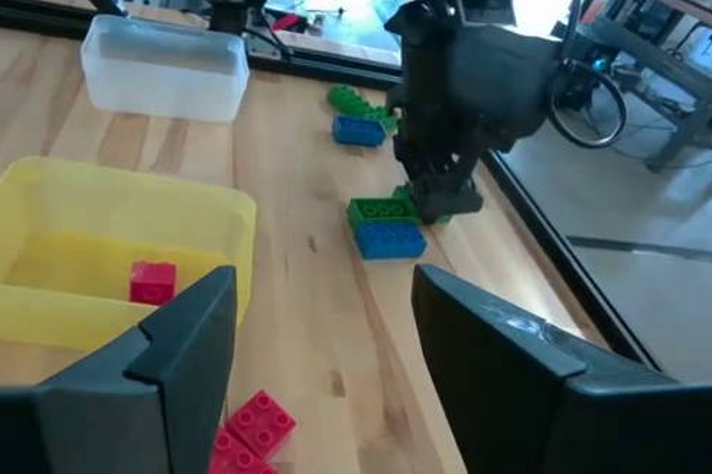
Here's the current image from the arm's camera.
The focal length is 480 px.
The distance from the camera to the green two-by-four brick located at (370, 208) comes out to 48.0 centimetres.
The straight-line distance between the gripper tips and the blue block located at (389, 240) is 35.0 centimetres.
Depth-wise, along the approach, the red block located at (260, 424) lies in front of the fingers by 13.2 centimetres.
Projected onto the approach axis, the distance from the fingertips to the yellow tray located at (71, 220) comes to 26.4 centimetres.
In this image, the yellow tray located at (71, 220) sits on the gripper's left.
In the plane at right angles to the fingers, the tool must move to align with the red block located at (260, 424) by 3.0 centimetres to the left and 17.0 centimetres down.
Laterally, the green two-by-four brick located at (370, 208) lies away from the gripper tips by 6.8 centimetres to the right.
